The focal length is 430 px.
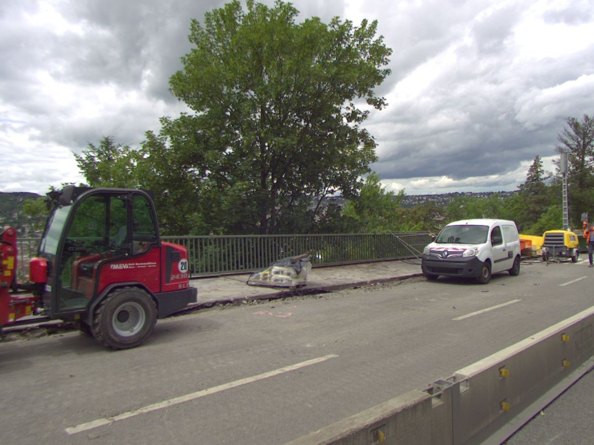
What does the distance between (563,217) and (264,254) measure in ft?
153

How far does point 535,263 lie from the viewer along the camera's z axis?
17.5m

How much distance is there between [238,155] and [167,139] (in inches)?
90.7

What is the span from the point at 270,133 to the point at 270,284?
509cm

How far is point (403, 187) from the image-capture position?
29675 millimetres

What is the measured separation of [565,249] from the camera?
18.4m

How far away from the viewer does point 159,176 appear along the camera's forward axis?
1387 centimetres

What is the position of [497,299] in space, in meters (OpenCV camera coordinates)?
(4.18, 1.54, 8.92)

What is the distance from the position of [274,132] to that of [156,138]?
3.84 meters

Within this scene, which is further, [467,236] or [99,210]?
[467,236]

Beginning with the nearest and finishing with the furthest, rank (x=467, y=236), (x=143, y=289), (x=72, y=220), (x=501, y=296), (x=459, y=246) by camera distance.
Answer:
(x=72, y=220), (x=143, y=289), (x=501, y=296), (x=459, y=246), (x=467, y=236)

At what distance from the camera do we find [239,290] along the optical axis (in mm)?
9316

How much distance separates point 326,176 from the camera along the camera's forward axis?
18643 mm

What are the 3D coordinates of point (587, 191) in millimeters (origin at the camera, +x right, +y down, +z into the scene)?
(39350, -4081, 58103)

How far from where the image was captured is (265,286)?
9956 millimetres

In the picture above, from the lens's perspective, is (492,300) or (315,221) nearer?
(492,300)

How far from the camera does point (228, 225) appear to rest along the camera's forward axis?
543 inches

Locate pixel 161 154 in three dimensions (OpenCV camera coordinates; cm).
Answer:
(-423, -203, 1334)

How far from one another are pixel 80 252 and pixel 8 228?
0.86 meters

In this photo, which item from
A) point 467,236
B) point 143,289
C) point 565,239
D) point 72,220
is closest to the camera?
point 72,220

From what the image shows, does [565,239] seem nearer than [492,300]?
No

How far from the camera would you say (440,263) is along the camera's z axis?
11.9 m

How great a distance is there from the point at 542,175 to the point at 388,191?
48.6 meters
